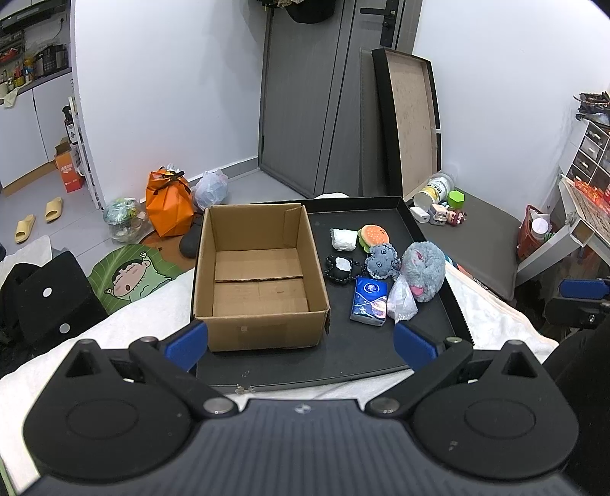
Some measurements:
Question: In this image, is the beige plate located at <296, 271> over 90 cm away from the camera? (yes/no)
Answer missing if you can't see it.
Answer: missing

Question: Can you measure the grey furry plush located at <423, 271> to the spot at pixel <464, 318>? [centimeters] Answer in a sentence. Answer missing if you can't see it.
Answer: distance from the grey furry plush located at <423, 271> to the spot at pixel <464, 318> is roughly 10.4 cm

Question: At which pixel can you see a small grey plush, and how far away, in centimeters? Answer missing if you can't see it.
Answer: <381, 261>, 46.7 cm

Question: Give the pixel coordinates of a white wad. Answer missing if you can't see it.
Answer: <343, 240>

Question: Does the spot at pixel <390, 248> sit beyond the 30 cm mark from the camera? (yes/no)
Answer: yes

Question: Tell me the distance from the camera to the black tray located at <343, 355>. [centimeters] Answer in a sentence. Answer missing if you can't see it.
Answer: In this image, the depth of the black tray located at <343, 355> is roughly 37.4 cm.

